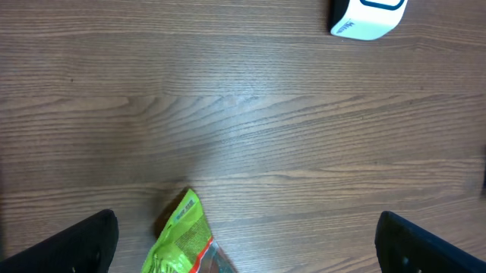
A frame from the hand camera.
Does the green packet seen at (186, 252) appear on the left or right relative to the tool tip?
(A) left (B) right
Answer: (A)
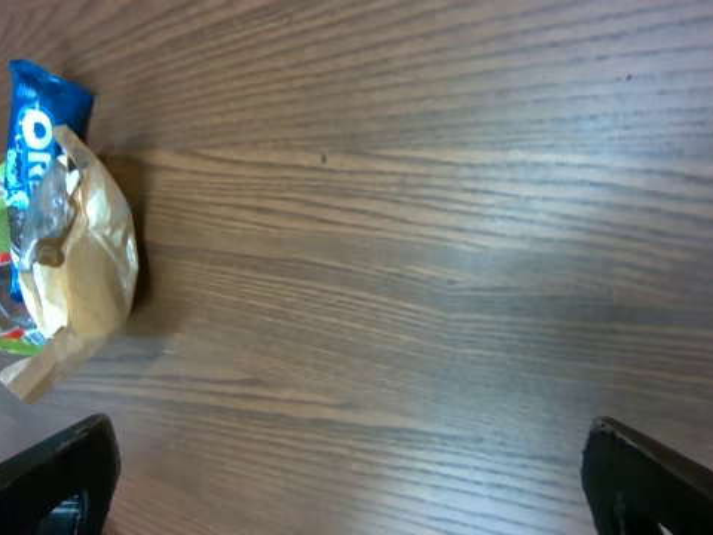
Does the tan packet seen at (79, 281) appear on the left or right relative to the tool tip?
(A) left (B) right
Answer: (A)
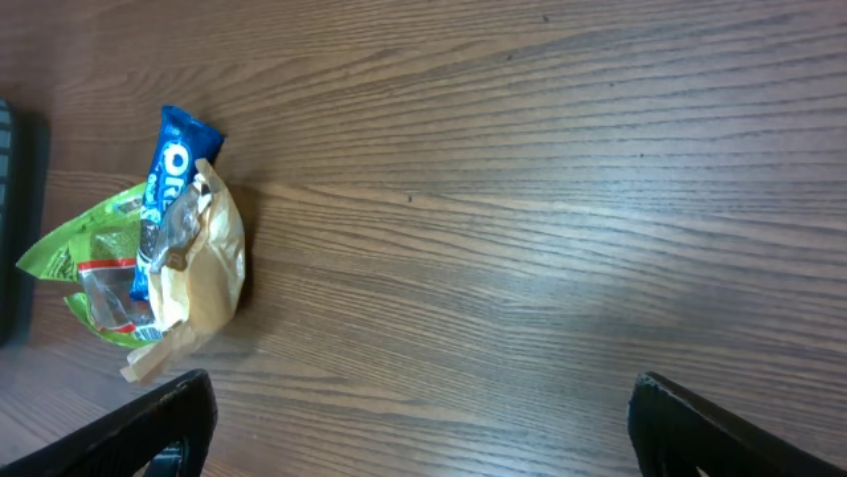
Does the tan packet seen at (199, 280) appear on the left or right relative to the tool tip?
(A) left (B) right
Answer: (A)
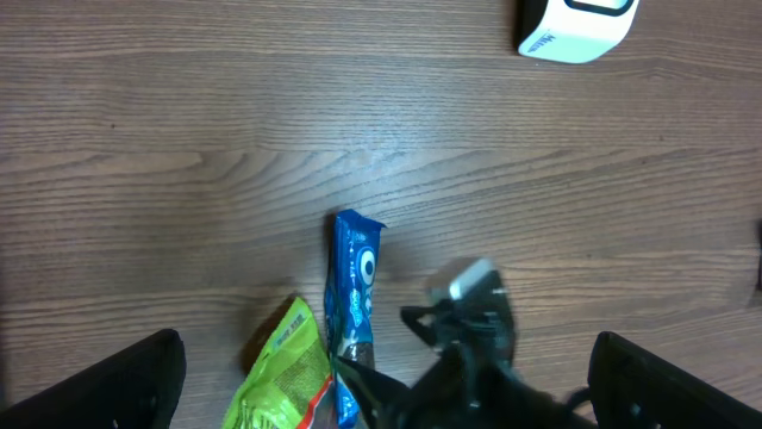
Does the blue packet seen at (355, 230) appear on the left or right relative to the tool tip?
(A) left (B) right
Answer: (A)
